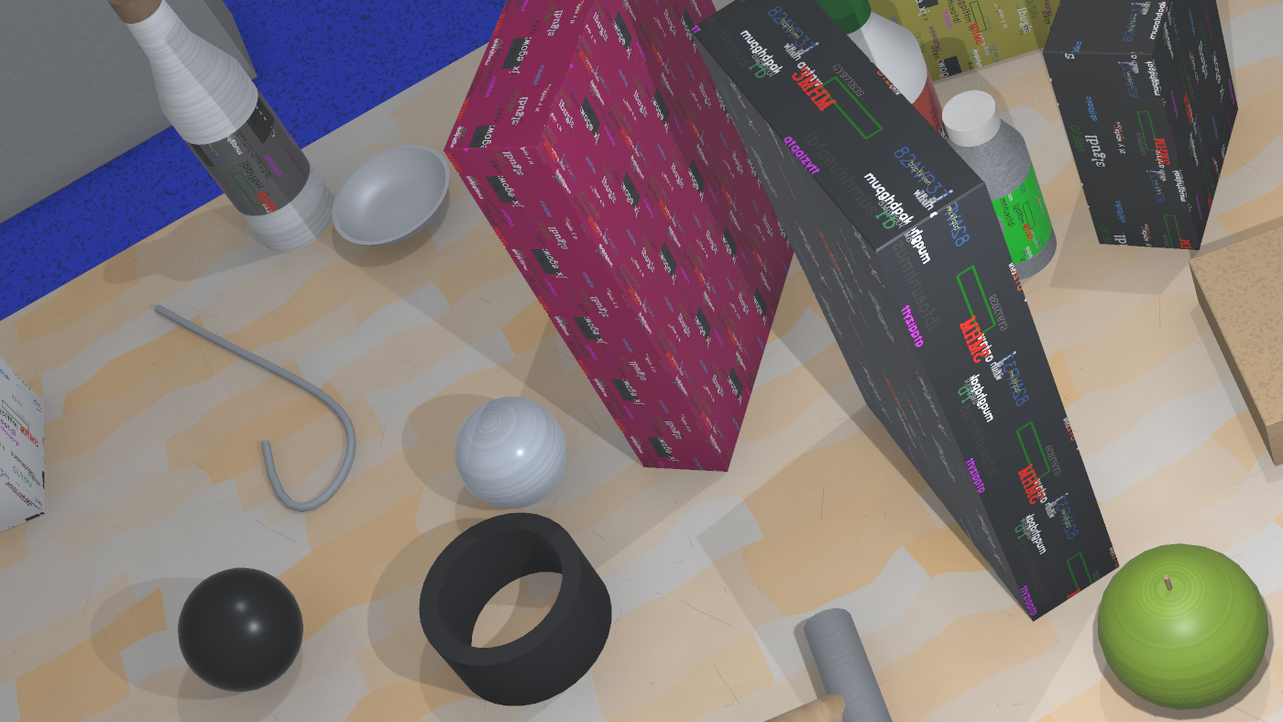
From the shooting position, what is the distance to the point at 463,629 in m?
1.220

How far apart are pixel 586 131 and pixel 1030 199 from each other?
28.4 cm

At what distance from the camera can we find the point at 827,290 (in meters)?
1.090

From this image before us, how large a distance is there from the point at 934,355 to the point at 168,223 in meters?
1.734

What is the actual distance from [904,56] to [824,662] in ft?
1.142

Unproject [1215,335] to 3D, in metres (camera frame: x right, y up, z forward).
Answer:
(0.316, 0.014, 1.165)

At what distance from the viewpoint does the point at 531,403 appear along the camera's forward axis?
1250 millimetres

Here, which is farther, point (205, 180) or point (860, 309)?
point (205, 180)

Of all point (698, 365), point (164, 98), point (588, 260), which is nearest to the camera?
point (588, 260)

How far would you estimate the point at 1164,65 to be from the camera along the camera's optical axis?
111.3cm

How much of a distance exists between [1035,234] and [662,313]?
23.2cm

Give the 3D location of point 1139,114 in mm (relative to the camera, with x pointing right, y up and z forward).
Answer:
(266, 131, 1132)

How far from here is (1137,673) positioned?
3.322ft

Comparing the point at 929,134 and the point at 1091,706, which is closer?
the point at 929,134

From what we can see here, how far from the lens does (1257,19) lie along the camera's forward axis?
129.8 centimetres

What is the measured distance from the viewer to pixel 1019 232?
1213 mm

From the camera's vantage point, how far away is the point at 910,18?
1.321 meters
